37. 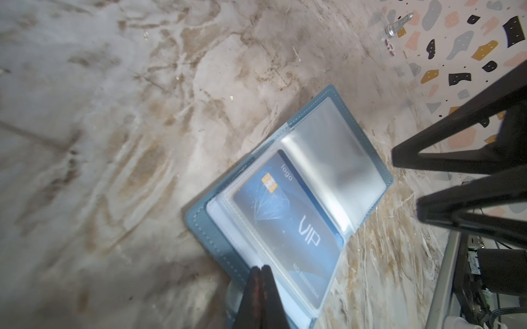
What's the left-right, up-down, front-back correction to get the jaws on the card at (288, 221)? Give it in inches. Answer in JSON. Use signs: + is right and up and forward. {"right_in": 0.7, "up_in": 0.3, "forward_in": 1.1}
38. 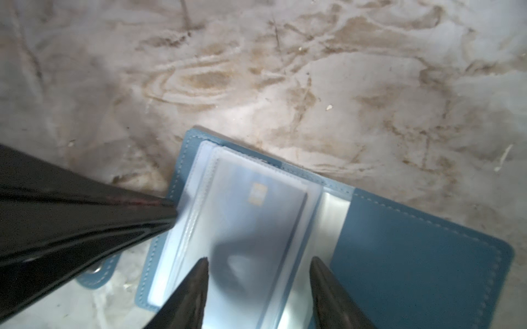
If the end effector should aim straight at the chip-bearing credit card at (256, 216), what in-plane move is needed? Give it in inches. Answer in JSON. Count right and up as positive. {"right_in": -0.1, "up_in": 0.6}
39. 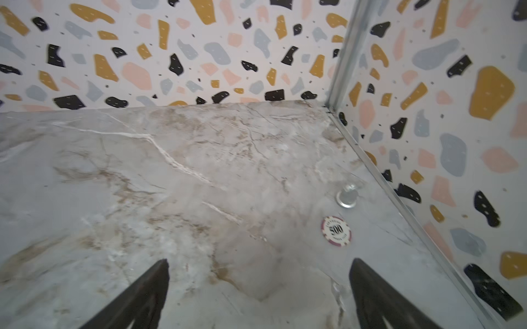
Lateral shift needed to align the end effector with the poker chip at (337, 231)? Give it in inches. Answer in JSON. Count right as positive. {"right_in": 4.1}
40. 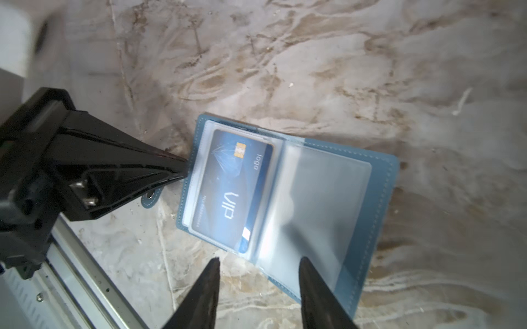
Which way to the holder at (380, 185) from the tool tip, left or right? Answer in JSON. {"answer": "right"}
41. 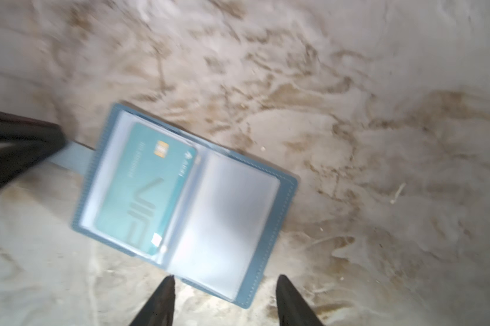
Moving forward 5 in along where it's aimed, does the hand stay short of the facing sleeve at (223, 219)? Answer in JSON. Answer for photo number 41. {"answer": false}
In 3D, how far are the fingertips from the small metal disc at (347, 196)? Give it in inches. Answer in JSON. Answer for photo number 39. {"answer_in": 8.2}
